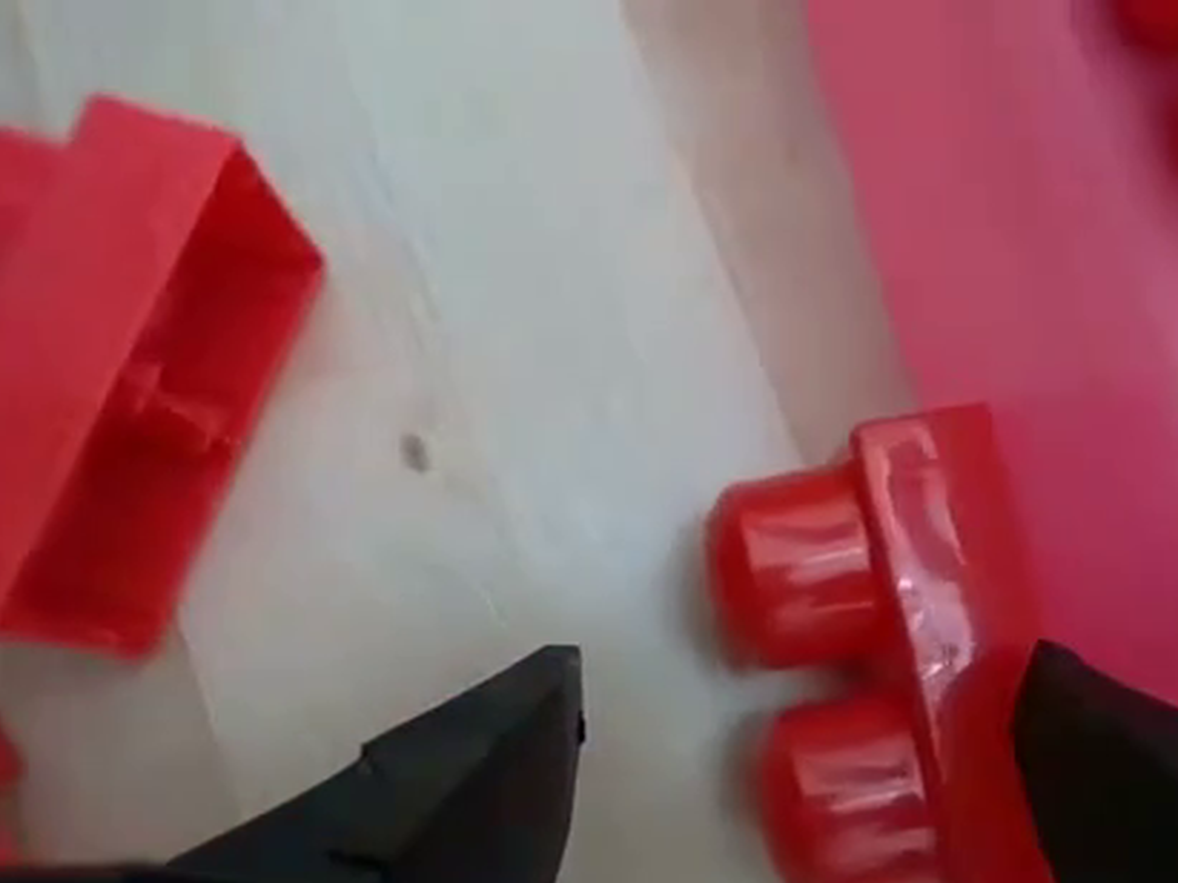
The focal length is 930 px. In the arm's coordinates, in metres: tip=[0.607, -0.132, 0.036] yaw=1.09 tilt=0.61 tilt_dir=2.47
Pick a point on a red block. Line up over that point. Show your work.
Red block: pixel (18, 463)
Spot straight below the gripper: (756, 694)
Gap right in the picture ≈ -0.090 m
Gap up in the picture ≈ 0.023 m
Picture right, in the arm's axes = (cos(yaw), sin(yaw)) = (cos(1.09), sin(1.09)) = (0.462, 0.887)
Picture up, in the arm's axes = (-sin(yaw), cos(yaw)) = (-0.887, 0.462)
Move = gap right × picture right + gap up × picture up = -0.090 × (0.462, 0.887) + 0.023 × (-0.887, 0.462) = (-0.062, -0.069) m
Goal = tip + move = (0.607, -0.132) + (-0.062, -0.069) = (0.545, -0.201) m
Length of the move = √((-0.062)² + (-0.069)²) = 0.093 m
Lined up to begin with (within 0.02 m)? 0.093 ≥ 0.02, so no
